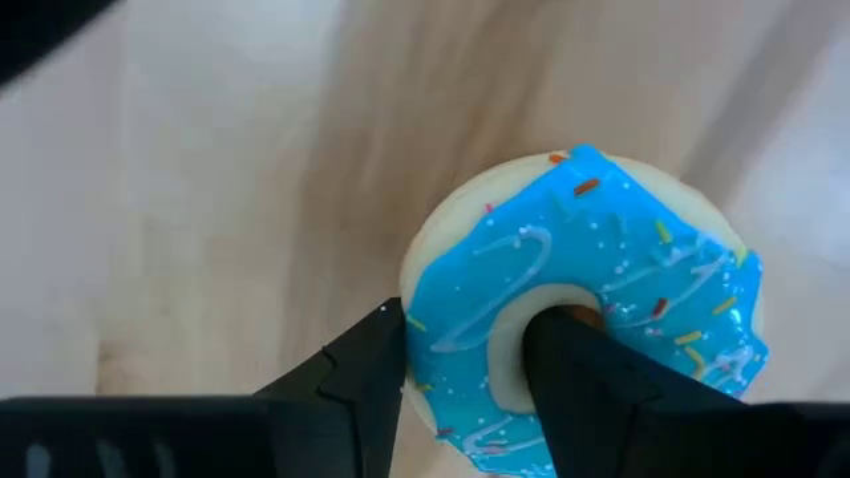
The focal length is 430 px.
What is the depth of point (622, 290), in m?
0.079
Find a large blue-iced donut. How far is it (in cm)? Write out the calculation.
Location: (624, 278)
Endpoints: (408, 370), (737, 234)
Span in pixels = sqrt((737 - 408)^2 + (370 - 234)^2) = 356 px
Actual span: about 6.9 cm
Distance = focal length * actual span / span in pixels = 430 * 6.9 / 356 = 8.3 cm
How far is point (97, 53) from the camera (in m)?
0.094
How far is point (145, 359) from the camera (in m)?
0.133
